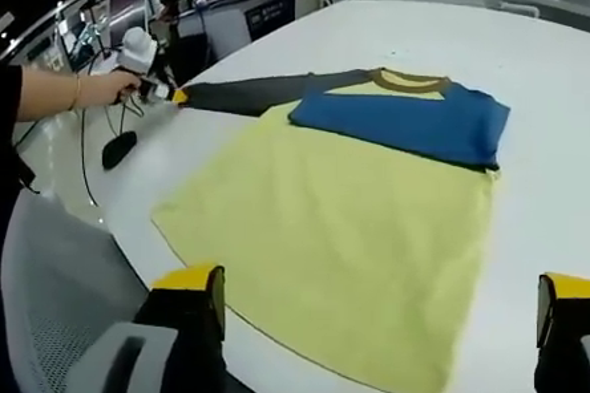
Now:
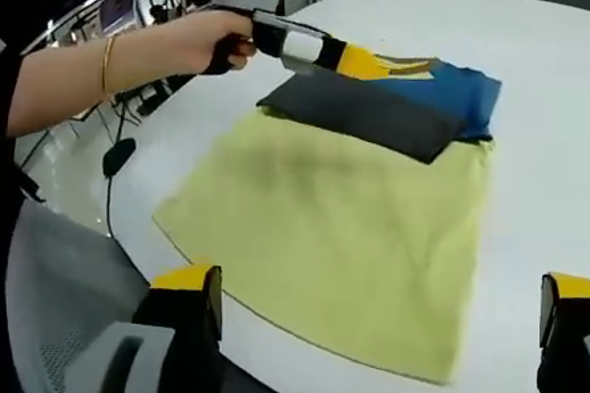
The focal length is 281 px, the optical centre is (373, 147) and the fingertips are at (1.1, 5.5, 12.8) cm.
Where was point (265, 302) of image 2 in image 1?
[260, 311]
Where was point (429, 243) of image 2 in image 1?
[429, 268]
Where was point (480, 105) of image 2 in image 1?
[488, 131]
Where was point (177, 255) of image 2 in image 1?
[173, 257]
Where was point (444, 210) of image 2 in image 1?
[446, 237]
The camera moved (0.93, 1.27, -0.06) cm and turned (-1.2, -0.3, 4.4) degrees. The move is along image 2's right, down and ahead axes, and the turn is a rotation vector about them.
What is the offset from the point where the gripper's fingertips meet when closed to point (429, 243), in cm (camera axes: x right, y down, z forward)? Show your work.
Same point in image 1: (429, 268)
Lens distortion: too large to triangulate
Depth by eye ≈ 21.6 cm
Right of the camera ≈ 4.6 cm
Down from the camera ≈ 7.9 cm
From the fingertips = (right, down, depth) − fingertips = (4.6, 7.9, 21.6) − (1.1, 5.5, 12.8) = (3.5, 2.4, 8.8) cm
Would closing now pinch that exact spot? no
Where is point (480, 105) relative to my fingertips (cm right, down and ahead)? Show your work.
Same point in image 1: (488, 131)
Lens distortion: too large to triangulate
Depth by eye ≈ 32.7 cm
Right of the camera ≈ 13.2 cm
Down from the camera ≈ -5.1 cm
From the fingertips = (right, down, depth) − fingertips = (13.2, -5.1, 32.7) − (1.1, 5.5, 12.8) = (12.1, -10.6, 19.9) cm
Would closing now pinch that exact spot? no
